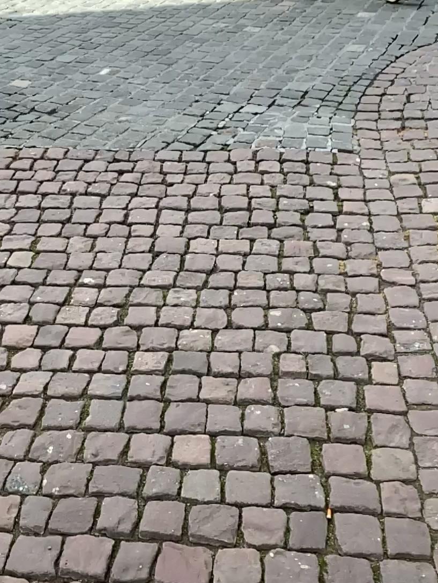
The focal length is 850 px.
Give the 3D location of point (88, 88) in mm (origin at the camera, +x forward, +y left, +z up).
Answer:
(4376, 681, 1062)

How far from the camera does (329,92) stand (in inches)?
169

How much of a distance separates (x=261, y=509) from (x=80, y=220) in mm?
1554

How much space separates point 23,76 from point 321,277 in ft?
8.23

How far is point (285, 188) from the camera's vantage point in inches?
132

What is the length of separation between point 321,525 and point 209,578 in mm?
282

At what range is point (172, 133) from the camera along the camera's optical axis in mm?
3881

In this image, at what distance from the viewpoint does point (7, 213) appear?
3.21 m

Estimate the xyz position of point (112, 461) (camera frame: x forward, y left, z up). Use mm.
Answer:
(2066, 257, -410)

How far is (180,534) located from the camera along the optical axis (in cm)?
187

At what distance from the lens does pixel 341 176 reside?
11.3ft

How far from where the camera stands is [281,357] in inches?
94.7

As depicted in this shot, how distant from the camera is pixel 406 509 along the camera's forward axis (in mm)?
1921

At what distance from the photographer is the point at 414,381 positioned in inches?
91.0

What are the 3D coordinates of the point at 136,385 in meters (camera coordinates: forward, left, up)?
(2.31, 0.22, -0.25)
